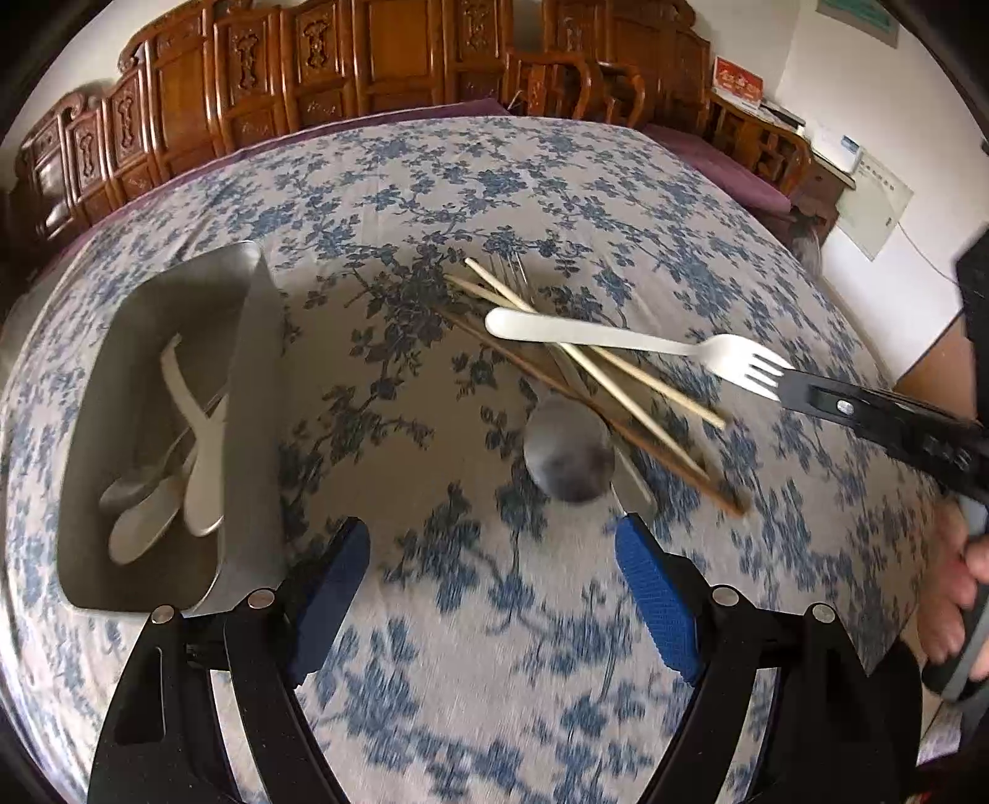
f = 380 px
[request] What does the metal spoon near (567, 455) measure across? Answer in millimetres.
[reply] Something like 43 mm.
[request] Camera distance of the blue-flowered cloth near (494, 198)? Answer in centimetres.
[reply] It's roughly 30.7 cm from the lens.
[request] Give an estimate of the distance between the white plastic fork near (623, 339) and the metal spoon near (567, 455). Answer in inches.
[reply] It comes to 2.4 in.
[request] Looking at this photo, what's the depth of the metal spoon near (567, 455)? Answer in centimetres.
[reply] It's roughly 17.3 cm from the lens.
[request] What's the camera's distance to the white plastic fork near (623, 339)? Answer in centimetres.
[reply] Its depth is about 16.6 cm.
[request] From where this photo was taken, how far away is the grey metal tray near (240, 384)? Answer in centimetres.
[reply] Roughly 13.4 cm from the viewpoint.
